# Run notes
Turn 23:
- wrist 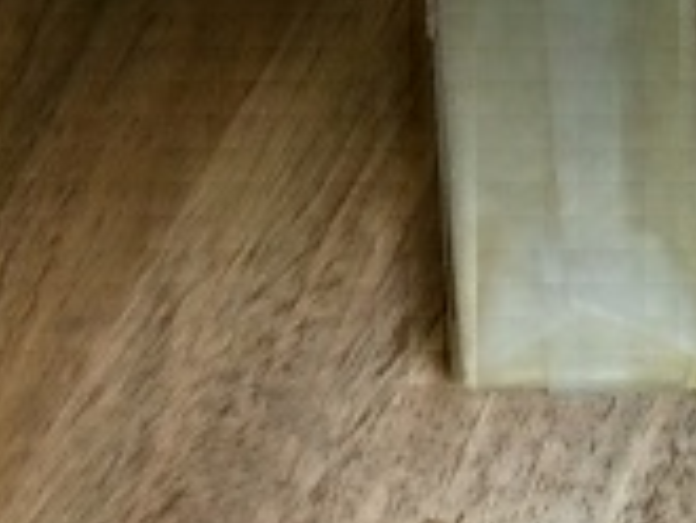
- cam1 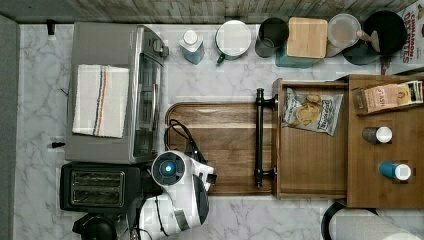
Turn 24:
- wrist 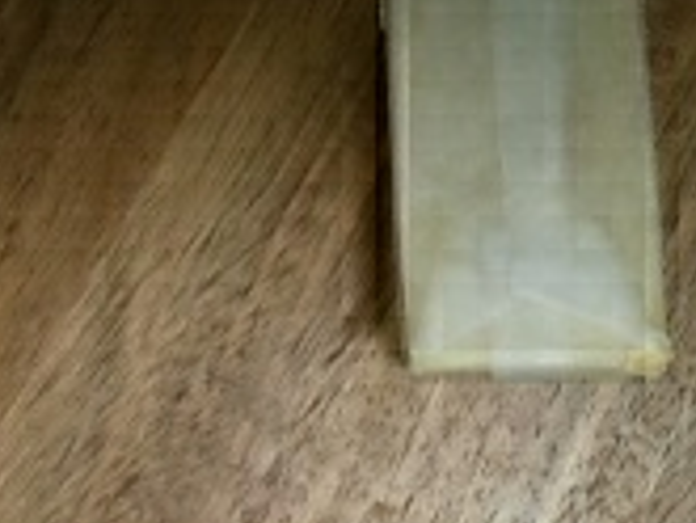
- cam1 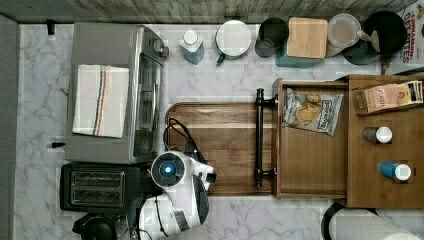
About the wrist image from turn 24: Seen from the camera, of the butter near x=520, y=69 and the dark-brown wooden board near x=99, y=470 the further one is the dark-brown wooden board.
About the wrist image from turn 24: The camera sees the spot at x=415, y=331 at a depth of 16.7 cm.
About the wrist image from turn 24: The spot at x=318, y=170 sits 20.1 cm from the camera.
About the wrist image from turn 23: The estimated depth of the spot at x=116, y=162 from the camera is 20.0 cm.
